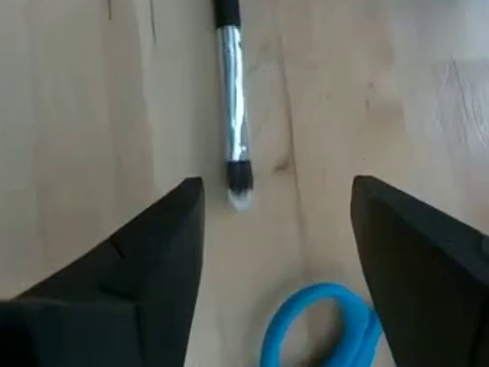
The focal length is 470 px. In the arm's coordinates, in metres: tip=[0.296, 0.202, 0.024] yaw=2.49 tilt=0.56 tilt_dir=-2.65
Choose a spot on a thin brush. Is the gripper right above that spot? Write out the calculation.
Thin brush: at (238, 117)
Where the gripper would land: (250, 199)
Offset right in the picture ≈ -0.004 m
Offset up in the picture ≈ 0.025 m
Picture right, in the arm's axes = (cos(yaw), sin(yaw)) = (cos(2.49), sin(2.49)) = (-0.795, 0.606)
Picture up, in the arm's axes = (-sin(yaw), cos(yaw)) = (-0.606, -0.795)
Move = offset right * picture right + offset up * picture up = -0.004 * (-0.795, 0.606) + 0.025 * (-0.606, -0.795) = (-0.012, -0.022) m
New position = tip + move = (0.296, 0.202) + (-0.012, -0.022) = (0.284, 0.180) m
Distance to move = sqrt((-0.012)^2 + (-0.022)^2) = 0.025 m
Lined up (within 0.02 m)? 0.025 >= 0.02, so no
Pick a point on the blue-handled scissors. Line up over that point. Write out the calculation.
Blue-handled scissors: at (357, 341)
Where the gripper would land: (250, 199)
Offset right in the picture ≈ 0.033 m
Offset up in the picture ≈ -0.043 m
Picture right, in the arm's axes = (cos(yaw), sin(yaw)) = (cos(2.49), sin(2.49)) = (-0.795, 0.606)
Picture up, in the arm's axes = (-sin(yaw), cos(yaw)) = (-0.606, -0.795)
Move = offset right * picture right + offset up * picture up = 0.033 * (-0.795, 0.606) + (-0.043) * (-0.606, -0.795) = (0.000, 0.054) m
New position = tip + move = (0.296, 0.202) + (0.000, 0.054) = (0.296, 0.256) m
Distance to move = sqrt(0.000^2 + 0.054^2) = 0.054 m
Already lined up (within 0.02 m)? 0.054 >= 0.02, so no
